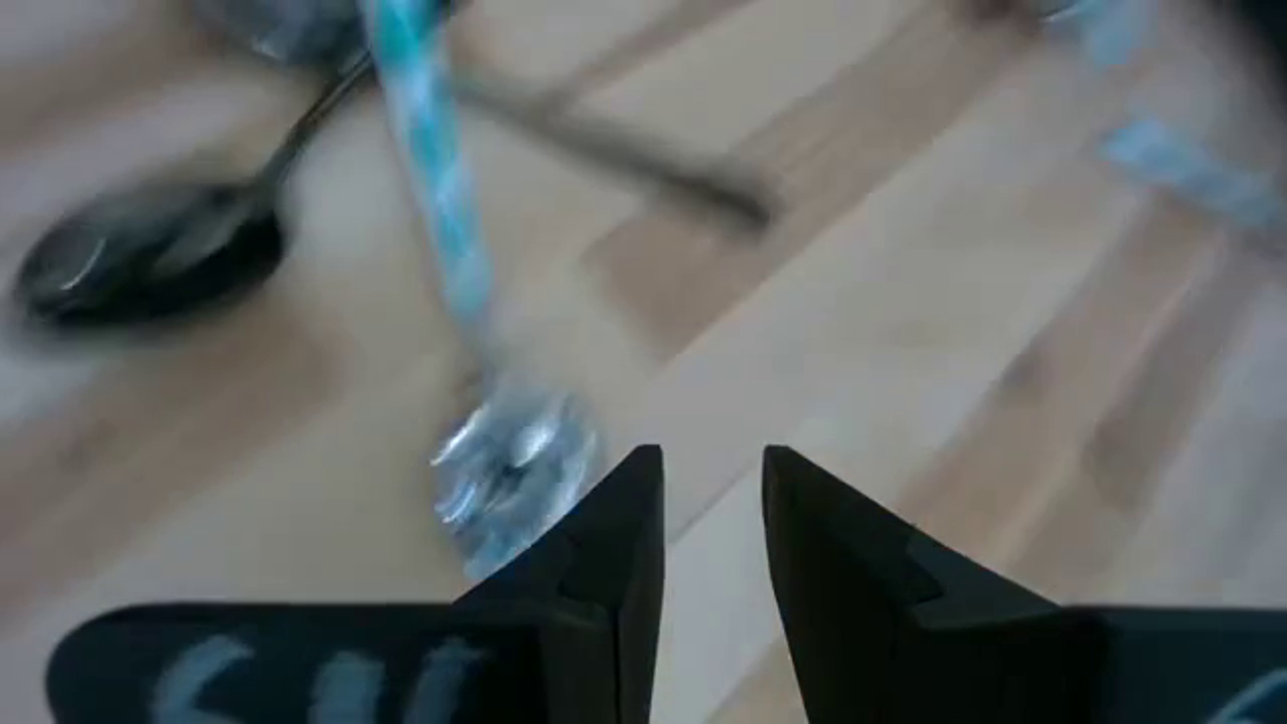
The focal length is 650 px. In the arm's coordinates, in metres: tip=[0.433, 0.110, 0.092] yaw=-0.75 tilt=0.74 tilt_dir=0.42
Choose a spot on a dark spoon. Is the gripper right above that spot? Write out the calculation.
Dark spoon: pixel (151, 232)
Spot straight below the gripper: (588, 516)
Gap right in the picture ≈ -0.119 m
Gap up in the picture ≈ 0.068 m
Picture right, in the arm's axes = (cos(yaw), sin(yaw)) = (cos(-0.75), sin(-0.75)) = (0.732, -0.682)
Picture up, in the arm's axes = (-sin(yaw), cos(yaw)) = (0.682, 0.732)
Move = gap right × picture right + gap up × picture up = -0.119 × (0.732, -0.682) + 0.068 × (0.682, 0.732) = (-0.041, 0.131) m
Target = tip + move = (0.433, 0.110) + (-0.041, 0.131) = (0.392, 0.241) m
Distance to move = √((-0.041)² + 0.131²) = 0.137 m
Lined up (within 0.02 m)? 0.137 ≥ 0.02, so no
